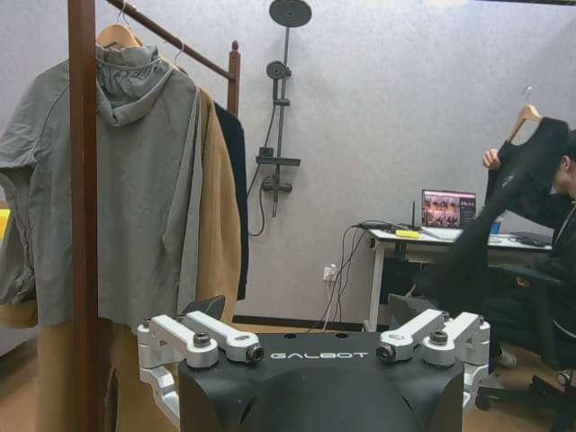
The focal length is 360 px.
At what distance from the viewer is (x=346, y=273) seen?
2.369 meters

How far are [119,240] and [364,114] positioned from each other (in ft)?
6.016

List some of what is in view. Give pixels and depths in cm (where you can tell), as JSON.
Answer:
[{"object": "light wooden hanger", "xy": [527, 115]}, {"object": "open laptop", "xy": [447, 209], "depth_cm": 215.1}]

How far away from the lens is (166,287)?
2.823ft

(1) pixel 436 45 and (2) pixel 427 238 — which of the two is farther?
(1) pixel 436 45

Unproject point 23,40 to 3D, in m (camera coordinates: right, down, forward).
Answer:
(-1.689, -1.145, 2.243)

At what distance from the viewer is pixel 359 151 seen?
7.602 feet

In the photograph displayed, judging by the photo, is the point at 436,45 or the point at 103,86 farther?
the point at 436,45

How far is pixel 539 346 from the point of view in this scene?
53.89 inches

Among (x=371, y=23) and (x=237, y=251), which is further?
(x=371, y=23)

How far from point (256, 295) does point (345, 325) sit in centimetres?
63.3

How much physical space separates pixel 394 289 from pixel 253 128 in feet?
4.409

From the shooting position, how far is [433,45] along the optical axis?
2.235 m

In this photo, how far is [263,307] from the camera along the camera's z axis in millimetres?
2446

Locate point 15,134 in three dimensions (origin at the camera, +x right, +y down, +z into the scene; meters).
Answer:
(-0.633, -0.200, 0.814)

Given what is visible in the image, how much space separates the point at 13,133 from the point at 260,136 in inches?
63.22

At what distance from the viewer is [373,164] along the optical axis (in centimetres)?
232.6

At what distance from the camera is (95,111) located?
795 mm
